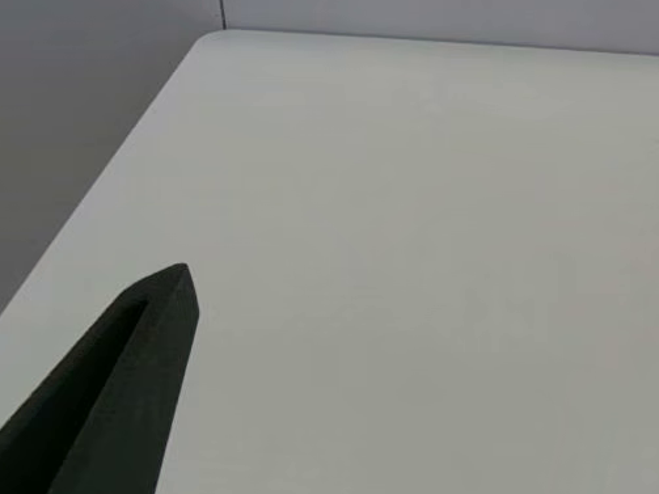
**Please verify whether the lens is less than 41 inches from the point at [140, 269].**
Yes

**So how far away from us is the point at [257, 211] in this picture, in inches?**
20.7 inches

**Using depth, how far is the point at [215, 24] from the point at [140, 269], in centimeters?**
34.8 centimeters

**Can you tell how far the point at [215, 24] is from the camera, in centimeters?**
76.5 centimeters

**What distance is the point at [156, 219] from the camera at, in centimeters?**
52.1 centimeters

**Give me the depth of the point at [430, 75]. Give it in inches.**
26.5 inches

